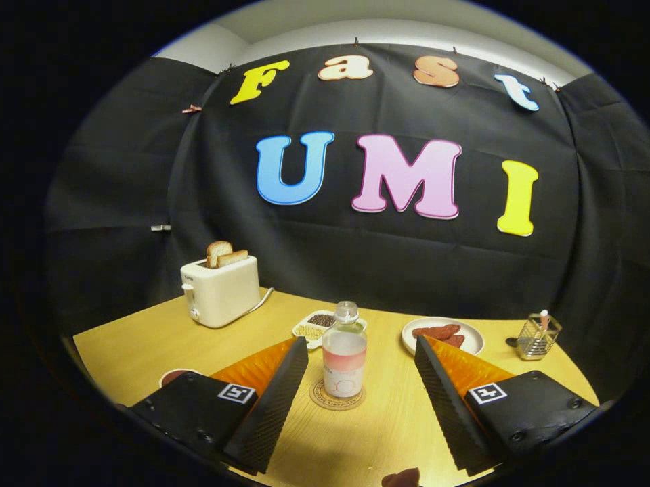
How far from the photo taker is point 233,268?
0.53m

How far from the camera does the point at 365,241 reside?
0.69m

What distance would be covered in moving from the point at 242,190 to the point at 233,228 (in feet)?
0.60

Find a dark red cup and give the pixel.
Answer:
(172,376)

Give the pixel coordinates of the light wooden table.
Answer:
[374,440]

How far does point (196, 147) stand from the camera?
924 millimetres

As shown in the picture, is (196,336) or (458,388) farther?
(196,336)

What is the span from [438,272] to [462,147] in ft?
1.57

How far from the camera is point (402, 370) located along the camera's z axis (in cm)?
29.9

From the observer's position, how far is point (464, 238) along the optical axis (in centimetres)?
58.6

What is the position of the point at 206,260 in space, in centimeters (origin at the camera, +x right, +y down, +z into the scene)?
(-32.6, 4.7, 54.5)

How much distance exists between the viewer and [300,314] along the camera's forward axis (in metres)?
0.55

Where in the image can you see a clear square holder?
(537,335)

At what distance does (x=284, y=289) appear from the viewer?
82.7 centimetres

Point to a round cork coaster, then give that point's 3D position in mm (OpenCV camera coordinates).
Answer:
(336, 397), at (4, 256, 250)

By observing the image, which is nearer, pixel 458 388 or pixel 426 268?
pixel 458 388

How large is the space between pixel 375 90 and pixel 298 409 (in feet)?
3.35

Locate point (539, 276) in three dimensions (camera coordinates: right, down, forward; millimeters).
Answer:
(736, 126, 492)

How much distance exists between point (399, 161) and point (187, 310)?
84.0 cm

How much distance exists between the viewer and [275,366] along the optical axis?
0.331ft

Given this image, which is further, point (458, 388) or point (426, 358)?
point (426, 358)

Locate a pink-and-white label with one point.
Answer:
[343,352]
